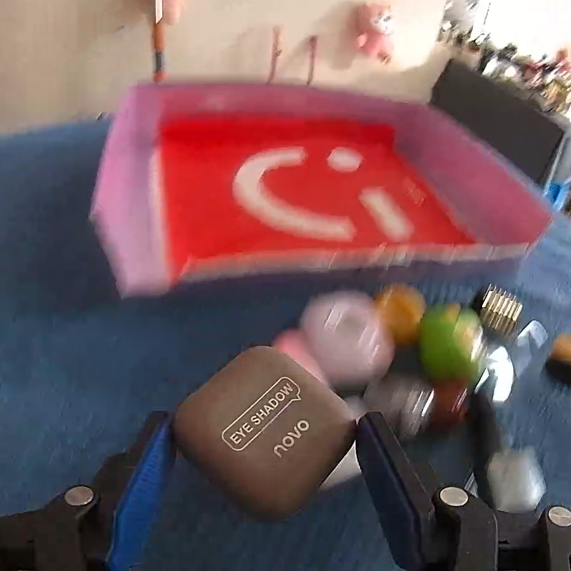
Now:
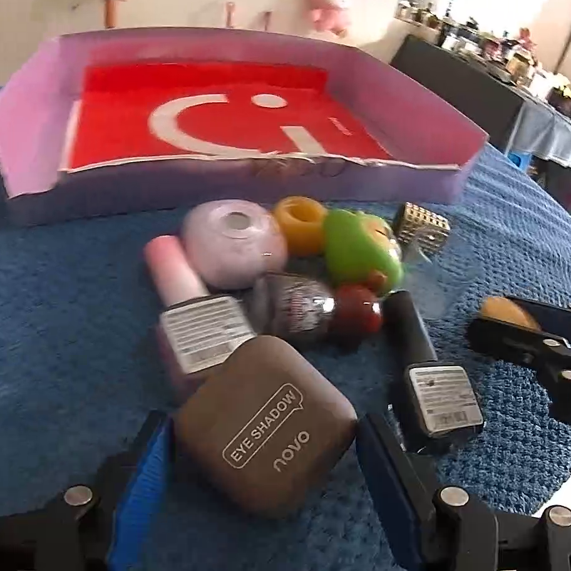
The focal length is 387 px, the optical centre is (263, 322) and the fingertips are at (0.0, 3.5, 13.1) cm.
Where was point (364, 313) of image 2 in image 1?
[455, 408]
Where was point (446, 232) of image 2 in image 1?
[517, 319]
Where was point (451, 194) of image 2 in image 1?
[517, 268]
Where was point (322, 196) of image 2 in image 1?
[410, 280]
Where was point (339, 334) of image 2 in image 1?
[434, 428]
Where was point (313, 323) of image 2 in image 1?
[416, 426]
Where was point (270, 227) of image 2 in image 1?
[379, 330]
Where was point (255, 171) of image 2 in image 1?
[359, 270]
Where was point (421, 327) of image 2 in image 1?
[498, 421]
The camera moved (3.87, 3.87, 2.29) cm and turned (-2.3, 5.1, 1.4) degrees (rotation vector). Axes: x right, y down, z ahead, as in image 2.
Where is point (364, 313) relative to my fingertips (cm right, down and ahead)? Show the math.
Same point in image 1: (455, 408)
Lens distortion: too large to triangulate
Estimated depth ≈ 15.7 cm
Right of the camera = (x − centre x) × depth ÷ focal length = (364 − 263) × 15.7 ÷ 387 = 4.1 cm
Down from the camera = (y − centre y) × depth ÷ focal length = (313 − 322) × 15.7 ÷ 387 = -0.4 cm
From the fingertips = (right, down, depth) − fingertips = (4.1, -0.4, 15.7) − (0.0, 3.5, 13.1) = (4.1, -3.9, 2.6) cm
Would closing now pinch that exact spot? no
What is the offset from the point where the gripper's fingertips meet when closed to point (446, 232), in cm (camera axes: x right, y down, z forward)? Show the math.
Same point in image 1: (517, 319)
Lens distortion: too large to triangulate
Estimated depth ≈ 21.5 cm
Right of the camera ≈ 11.3 cm
Down from the camera ≈ -5.5 cm
From the fingertips = (right, down, depth) − fingertips = (11.3, -5.5, 21.5) − (0.0, 3.5, 13.1) = (11.3, -9.0, 8.4) cm
Would closing now pinch that exact spot? no
